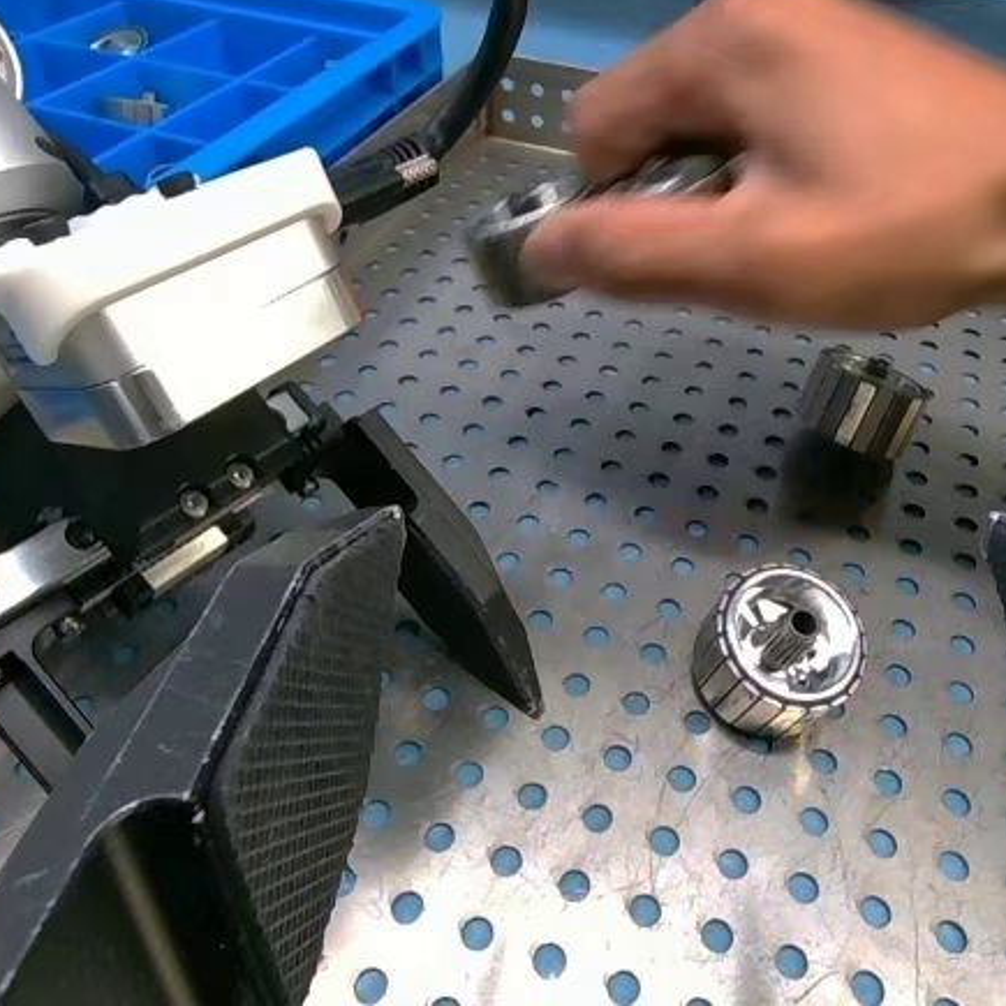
| depth reading for the roller | 20.3 cm |
| true width of the roller | 4.2 cm |
